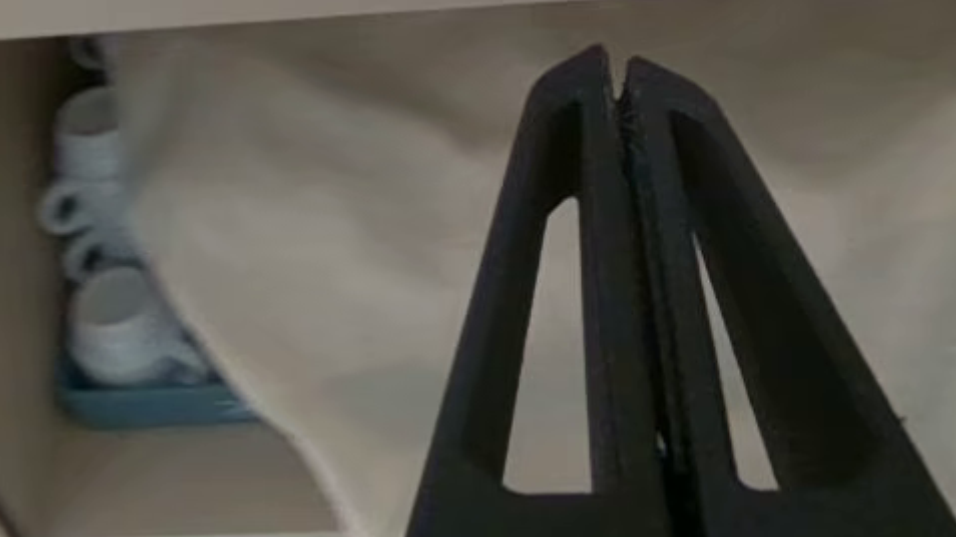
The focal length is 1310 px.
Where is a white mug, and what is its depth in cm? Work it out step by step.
Pixel: (133, 351)
Endpoints: (86, 279), (154, 381)
Apparent span = √((154 - 86)² + (381 - 279)²) = 123 px
Actual span ≈ 7.8 cm
Distance from the camera = focal length · actual span / apparent span = 1310 · 7.8 / 123 = 83.1 cm
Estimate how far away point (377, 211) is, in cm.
76.1
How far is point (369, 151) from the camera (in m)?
0.77
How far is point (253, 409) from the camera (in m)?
0.77
